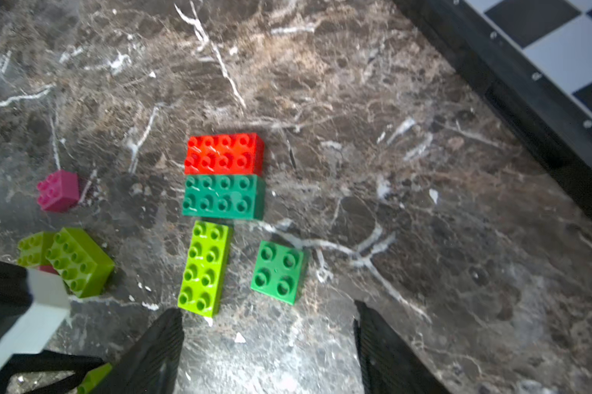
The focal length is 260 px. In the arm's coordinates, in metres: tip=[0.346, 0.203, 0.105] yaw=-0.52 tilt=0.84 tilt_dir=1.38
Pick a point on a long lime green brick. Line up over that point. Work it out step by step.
Long lime green brick: at (199, 294)
Spot straight below the gripper: (314, 291)
Gap right in the picture ≈ -0.086 m
Gap up in the picture ≈ -0.004 m
Picture right, in the arm's axes = (cos(yaw), sin(yaw)) = (cos(-0.52), sin(-0.52)) = (0.868, -0.497)
Picture up, in the arm's axes = (-sin(yaw), cos(yaw)) = (0.497, 0.868)
Move = gap right × picture right + gap up × picture up = -0.086 × (0.868, -0.497) + (-0.004) × (0.497, 0.868) = (-0.077, 0.039) m
Goal = tip + move = (0.346, 0.203) + (-0.077, 0.039) = (0.269, 0.242) m
Length of the move = √((-0.077)² + 0.039²) = 0.086 m
Lined up to begin with (within 0.02 m)? 0.086 ≥ 0.02, so no
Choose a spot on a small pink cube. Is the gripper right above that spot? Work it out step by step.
Small pink cube: at (60, 186)
Spot straight below the gripper: (314, 291)
Gap right in the picture ≈ -0.258 m
Gap up in the picture ≈ 0.088 m
Picture right, in the arm's axes = (cos(yaw), sin(yaw)) = (cos(-0.52), sin(-0.52)) = (0.868, -0.497)
Picture up, in the arm's axes = (-sin(yaw), cos(yaw)) = (0.497, 0.868)
Move = gap right × picture right + gap up × picture up = -0.258 × (0.868, -0.497) + 0.088 × (0.497, 0.868) = (-0.180, 0.205) m
Goal = tip + move = (0.346, 0.203) + (-0.180, 0.205) = (0.166, 0.408) m
Length of the move = √((-0.180)² + 0.205²) = 0.273 m
Lined up (within 0.02 m)? 0.273 ≥ 0.02, so no
